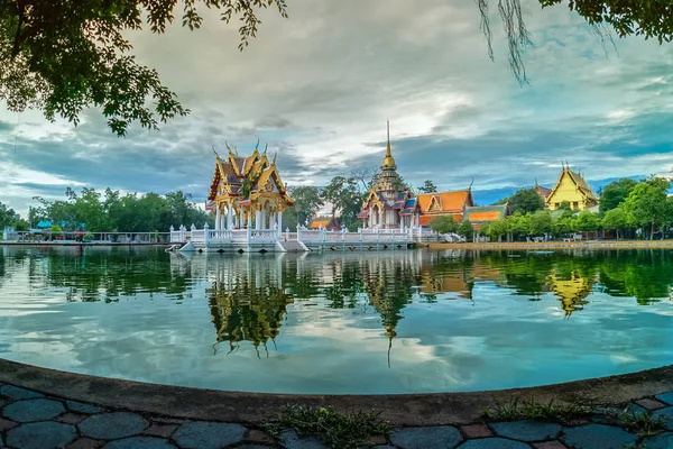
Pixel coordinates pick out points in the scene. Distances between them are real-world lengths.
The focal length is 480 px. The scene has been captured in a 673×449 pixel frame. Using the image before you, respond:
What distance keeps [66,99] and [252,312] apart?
350 centimetres

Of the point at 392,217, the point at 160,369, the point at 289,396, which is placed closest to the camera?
the point at 289,396

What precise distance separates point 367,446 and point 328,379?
1.66 m

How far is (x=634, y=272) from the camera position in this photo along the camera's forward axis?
13.4 metres

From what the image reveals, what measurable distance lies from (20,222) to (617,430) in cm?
8708

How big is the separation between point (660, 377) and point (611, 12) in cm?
305

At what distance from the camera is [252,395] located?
2.73 metres

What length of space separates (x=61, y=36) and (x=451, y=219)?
149 ft

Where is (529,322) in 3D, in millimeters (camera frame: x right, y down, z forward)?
(2421, 1228, 5992)

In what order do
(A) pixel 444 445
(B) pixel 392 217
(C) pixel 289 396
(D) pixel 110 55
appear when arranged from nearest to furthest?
(A) pixel 444 445
(C) pixel 289 396
(D) pixel 110 55
(B) pixel 392 217

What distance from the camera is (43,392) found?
111 inches

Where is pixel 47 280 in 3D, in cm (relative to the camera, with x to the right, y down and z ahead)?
(-698, 134, 1157)

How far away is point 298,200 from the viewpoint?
73062 millimetres

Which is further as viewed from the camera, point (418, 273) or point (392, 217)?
point (392, 217)

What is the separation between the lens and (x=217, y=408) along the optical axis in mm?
2568

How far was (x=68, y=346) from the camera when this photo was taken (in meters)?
4.84

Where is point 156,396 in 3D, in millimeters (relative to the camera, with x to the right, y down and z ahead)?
(-1021, 976, 2715)

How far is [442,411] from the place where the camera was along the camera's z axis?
8.23 ft

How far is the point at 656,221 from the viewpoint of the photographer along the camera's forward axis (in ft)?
125

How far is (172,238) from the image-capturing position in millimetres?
36906

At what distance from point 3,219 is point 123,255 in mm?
57317

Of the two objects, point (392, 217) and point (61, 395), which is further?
point (392, 217)

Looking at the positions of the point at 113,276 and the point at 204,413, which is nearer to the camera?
the point at 204,413
